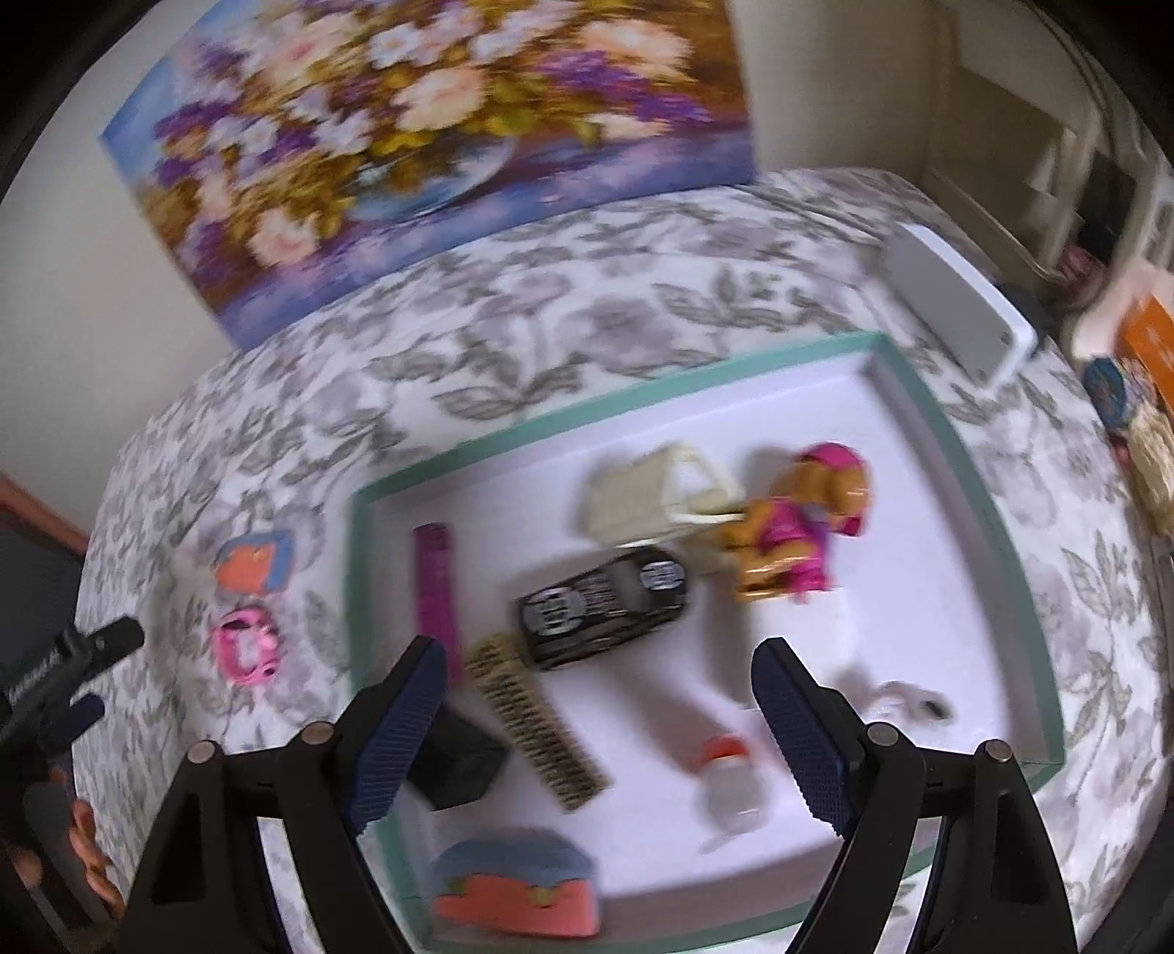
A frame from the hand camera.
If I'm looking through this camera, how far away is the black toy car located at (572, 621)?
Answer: 163 mm.
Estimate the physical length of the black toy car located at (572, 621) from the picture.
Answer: 67 mm.
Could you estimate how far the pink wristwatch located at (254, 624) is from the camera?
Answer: 214 mm.
